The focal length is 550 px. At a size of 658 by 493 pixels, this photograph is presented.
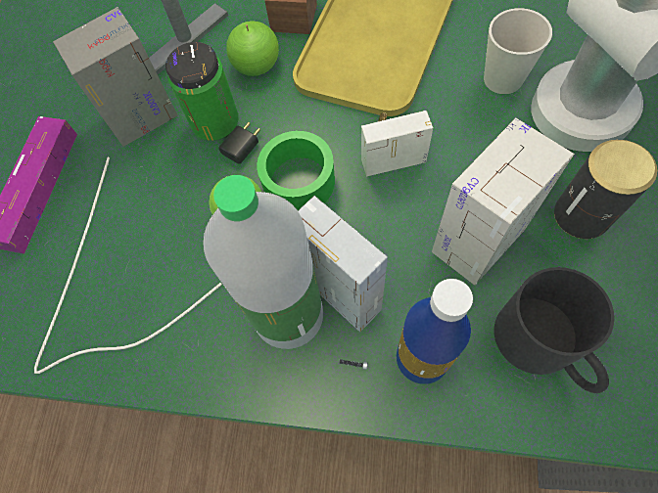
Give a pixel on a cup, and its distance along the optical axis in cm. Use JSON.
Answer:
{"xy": [514, 37], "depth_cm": 75.8}

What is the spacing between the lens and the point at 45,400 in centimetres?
153.8

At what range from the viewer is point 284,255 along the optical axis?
1.431ft

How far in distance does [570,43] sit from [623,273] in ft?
1.151

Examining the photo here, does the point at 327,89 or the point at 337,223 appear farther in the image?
the point at 327,89

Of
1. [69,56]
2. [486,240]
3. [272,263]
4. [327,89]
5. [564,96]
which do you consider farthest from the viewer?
[327,89]

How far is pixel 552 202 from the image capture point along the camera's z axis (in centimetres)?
71.2

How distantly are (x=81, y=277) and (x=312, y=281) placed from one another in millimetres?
359

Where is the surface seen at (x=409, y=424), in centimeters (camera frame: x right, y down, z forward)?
(8.9, 19.8, 61.6)

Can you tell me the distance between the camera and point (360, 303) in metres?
0.556

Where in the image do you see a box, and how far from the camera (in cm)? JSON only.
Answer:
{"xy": [345, 264], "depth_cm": 50.7}

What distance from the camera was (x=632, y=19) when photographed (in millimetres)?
565

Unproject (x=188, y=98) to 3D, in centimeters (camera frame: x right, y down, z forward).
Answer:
(-18.0, -19.0, 68.8)

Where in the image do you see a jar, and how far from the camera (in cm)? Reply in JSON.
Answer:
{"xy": [202, 90], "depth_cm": 67.9}

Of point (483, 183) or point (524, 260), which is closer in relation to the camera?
point (483, 183)

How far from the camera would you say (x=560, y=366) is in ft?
1.927

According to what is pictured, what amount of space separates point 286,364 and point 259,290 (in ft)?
0.732

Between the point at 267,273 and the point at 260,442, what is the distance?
3.797 feet

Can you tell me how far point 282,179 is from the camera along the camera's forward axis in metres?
0.748

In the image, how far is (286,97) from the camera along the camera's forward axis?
0.803 meters
